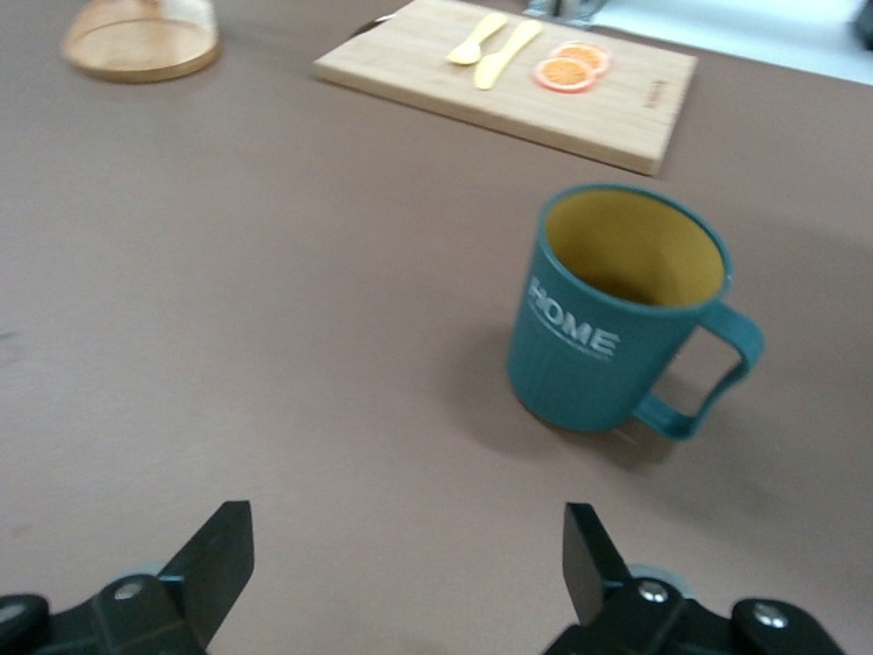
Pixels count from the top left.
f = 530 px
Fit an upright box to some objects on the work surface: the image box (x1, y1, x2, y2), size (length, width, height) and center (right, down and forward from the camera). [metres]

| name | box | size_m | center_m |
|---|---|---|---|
| teal mug | [507, 184, 764, 439] | [0.103, 0.075, 0.096] | [0.089, 0.003, 0.252] |

